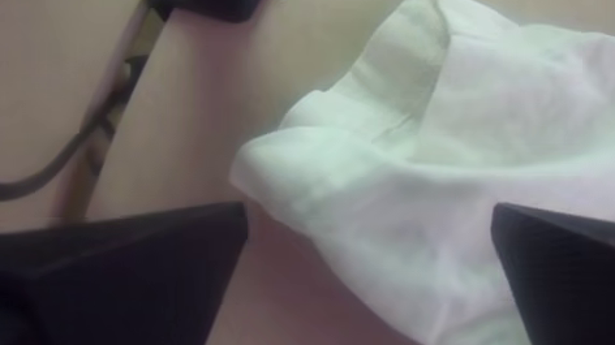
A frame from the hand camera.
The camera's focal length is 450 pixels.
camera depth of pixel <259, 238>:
170 millimetres
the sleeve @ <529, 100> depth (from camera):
128 millimetres
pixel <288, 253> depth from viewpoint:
169 millimetres
